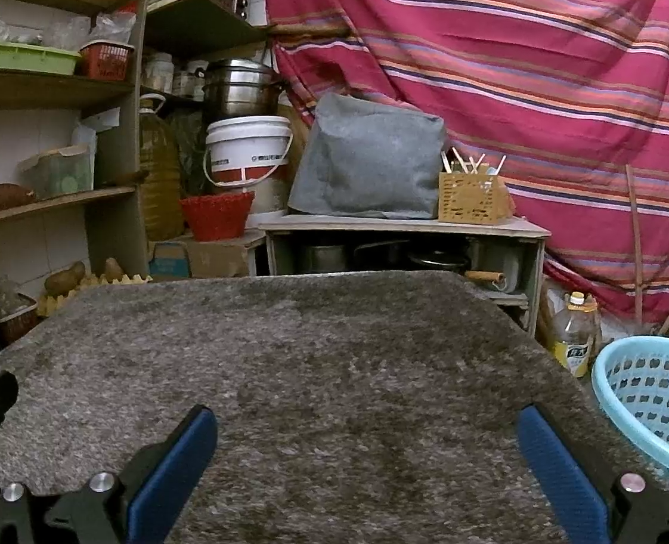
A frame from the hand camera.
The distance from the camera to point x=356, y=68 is 1179 millimetres.
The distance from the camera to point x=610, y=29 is 872 millimetres.
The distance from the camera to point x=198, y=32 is 1070 millimetres.
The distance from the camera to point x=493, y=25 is 1013 millimetres.
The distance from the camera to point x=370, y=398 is 289 millimetres.
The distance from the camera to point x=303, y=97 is 1304 millimetres.
